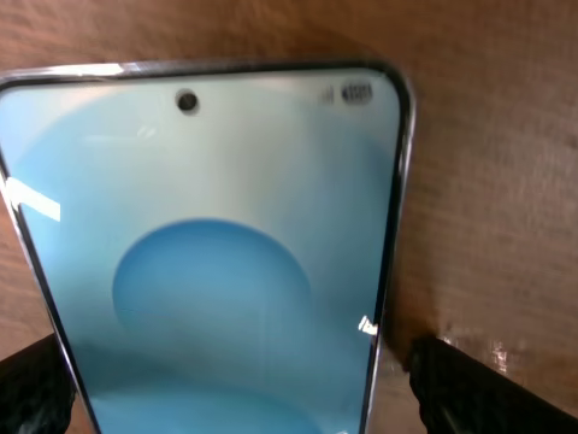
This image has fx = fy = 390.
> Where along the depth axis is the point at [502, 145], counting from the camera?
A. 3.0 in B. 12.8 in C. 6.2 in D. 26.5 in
A
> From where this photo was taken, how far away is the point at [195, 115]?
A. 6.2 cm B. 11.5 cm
A
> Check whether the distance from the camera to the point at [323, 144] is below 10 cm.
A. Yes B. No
A
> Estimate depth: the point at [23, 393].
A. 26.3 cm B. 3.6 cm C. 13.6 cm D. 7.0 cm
D
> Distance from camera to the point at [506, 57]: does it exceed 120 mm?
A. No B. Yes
A
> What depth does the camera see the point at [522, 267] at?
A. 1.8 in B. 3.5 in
B
